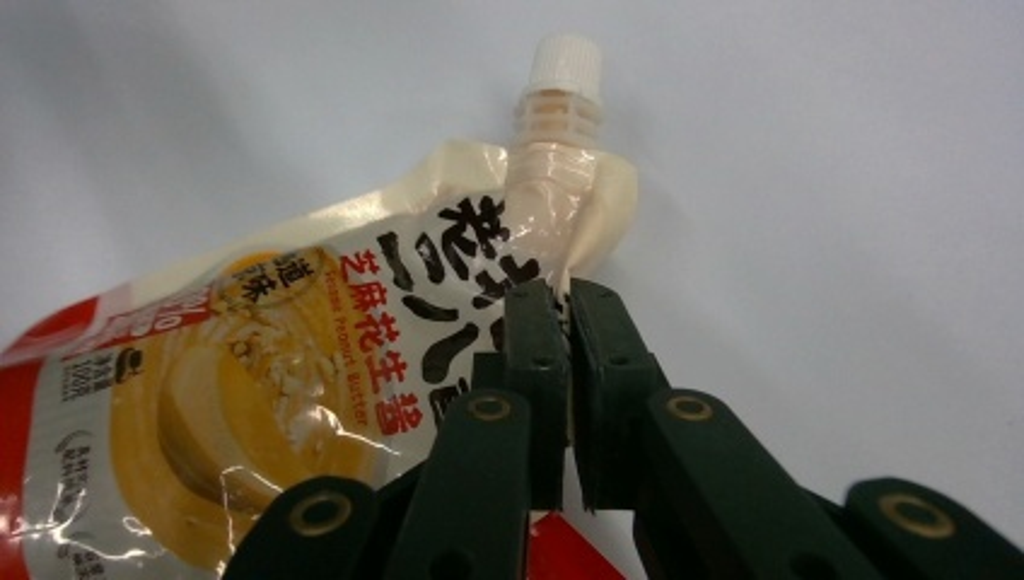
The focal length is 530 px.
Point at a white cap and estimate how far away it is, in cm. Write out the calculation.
Pixel: (566, 56)
Endpoints: (534, 62), (601, 71)
Size in the image = √((601 - 534)² + (71 - 62)²) = 68 px
Physical size ≈ 1.5 cm
Distance from the camera = focal length · physical size / size in the image = 530 · 1.5 / 68 = 11.7 cm
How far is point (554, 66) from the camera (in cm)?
10.8
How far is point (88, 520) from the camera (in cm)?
9.5
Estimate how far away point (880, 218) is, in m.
0.141
